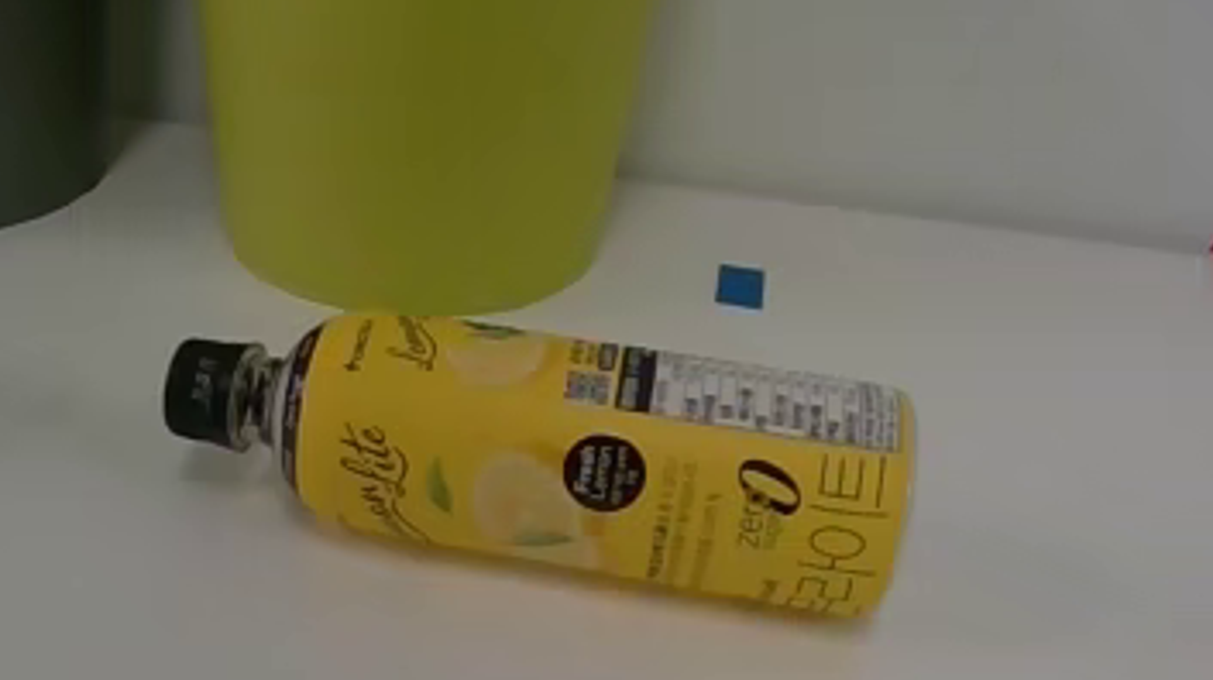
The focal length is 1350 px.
What length does the yellow-labelled bottle @ (609, 461) have? Use a full sentence.
A ruler laid along the yellow-labelled bottle @ (609, 461) would read about 20.3 cm.

Please work out how wide the yellow-labelled bottle @ (609, 461) is. Use a full sentence.
A gripper closing on the yellow-labelled bottle @ (609, 461) needs an opening of about 6.1 cm.

Work out how far the yellow-labelled bottle @ (609, 461) is from the camera's viewpoint. Use a full sentence.
The yellow-labelled bottle @ (609, 461) appears at a camera distance of 34.9 cm.

